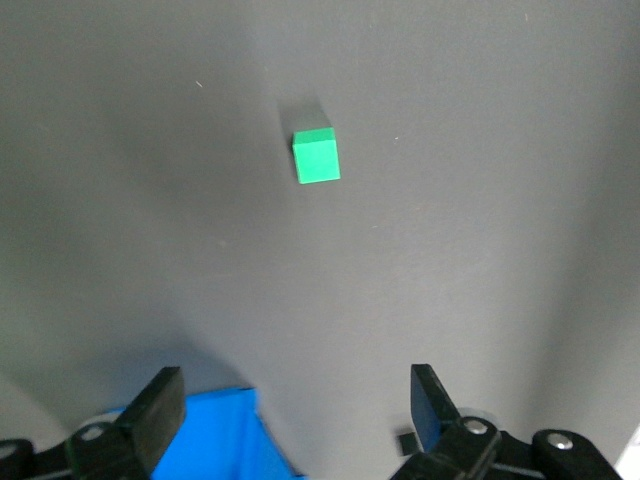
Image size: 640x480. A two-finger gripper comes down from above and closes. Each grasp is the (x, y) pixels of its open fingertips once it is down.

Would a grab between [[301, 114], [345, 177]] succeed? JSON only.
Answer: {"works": true}

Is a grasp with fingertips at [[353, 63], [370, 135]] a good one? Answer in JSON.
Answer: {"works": false, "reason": "misses"}

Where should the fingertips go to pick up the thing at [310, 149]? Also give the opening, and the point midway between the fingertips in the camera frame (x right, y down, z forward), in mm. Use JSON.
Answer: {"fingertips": [[285, 156], [347, 147]], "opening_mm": 57, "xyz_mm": [-6, -83, 348]}

